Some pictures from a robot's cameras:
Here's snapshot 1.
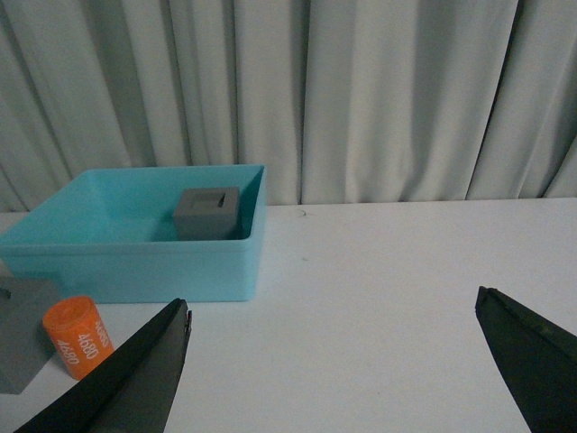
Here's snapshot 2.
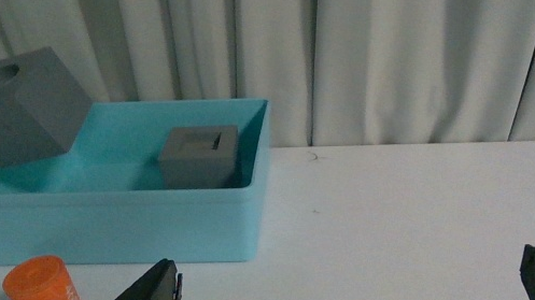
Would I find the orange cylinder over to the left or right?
left
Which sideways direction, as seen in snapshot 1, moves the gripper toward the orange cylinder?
left
